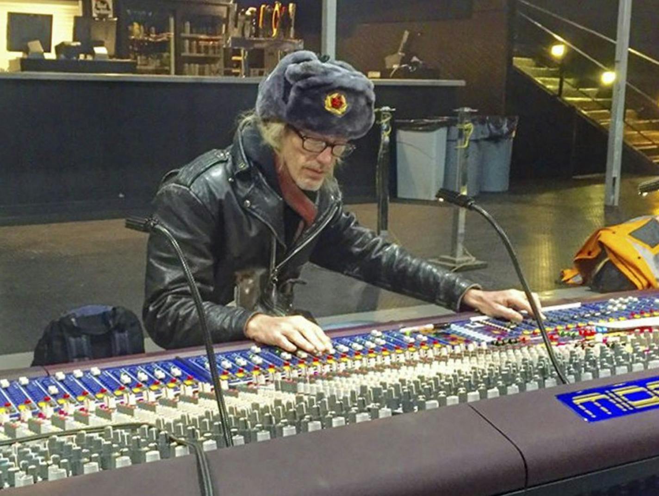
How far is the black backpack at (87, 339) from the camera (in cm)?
233.2
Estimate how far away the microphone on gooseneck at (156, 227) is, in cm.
142.9
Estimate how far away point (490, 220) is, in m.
1.812
